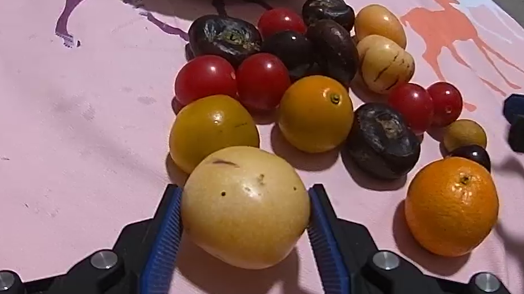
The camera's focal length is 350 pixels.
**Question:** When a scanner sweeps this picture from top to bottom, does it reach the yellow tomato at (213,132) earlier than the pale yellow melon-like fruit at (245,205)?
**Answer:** Yes.

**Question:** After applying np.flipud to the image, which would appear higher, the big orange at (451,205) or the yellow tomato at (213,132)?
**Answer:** The big orange.

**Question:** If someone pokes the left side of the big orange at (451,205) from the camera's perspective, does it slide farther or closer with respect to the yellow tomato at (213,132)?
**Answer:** Farther.

